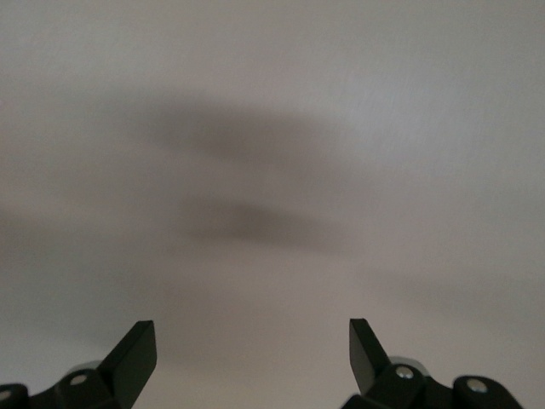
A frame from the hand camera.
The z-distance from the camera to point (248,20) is 10 inches.
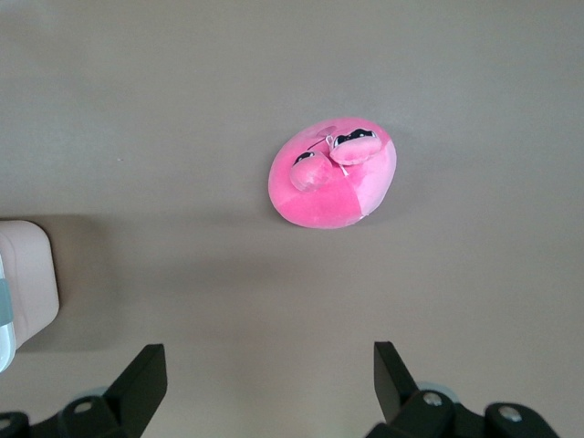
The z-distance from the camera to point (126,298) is 25 inches.
